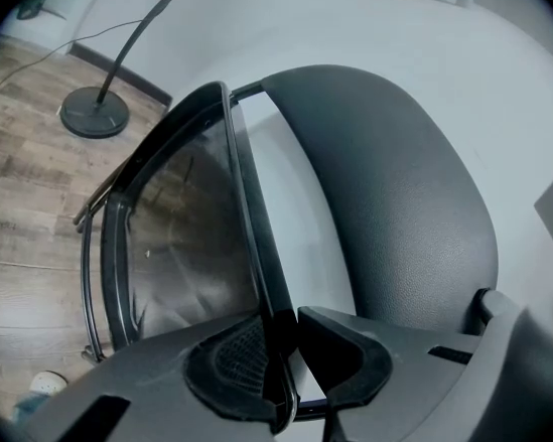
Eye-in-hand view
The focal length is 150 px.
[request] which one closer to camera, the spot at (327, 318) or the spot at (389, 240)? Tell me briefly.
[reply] the spot at (327, 318)
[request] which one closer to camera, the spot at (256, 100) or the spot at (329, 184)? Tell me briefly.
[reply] the spot at (329, 184)
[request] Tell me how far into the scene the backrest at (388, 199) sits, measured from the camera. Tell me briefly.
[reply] I'd estimate 14.7 cm.
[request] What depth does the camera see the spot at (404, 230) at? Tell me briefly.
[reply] Roughly 13.6 cm.
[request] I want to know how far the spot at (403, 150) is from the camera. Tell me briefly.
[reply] I'd estimate 15.2 cm.
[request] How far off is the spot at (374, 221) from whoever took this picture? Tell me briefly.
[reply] Close to 14.8 cm.
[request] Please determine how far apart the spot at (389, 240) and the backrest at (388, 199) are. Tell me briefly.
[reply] Roughly 4.5 cm.
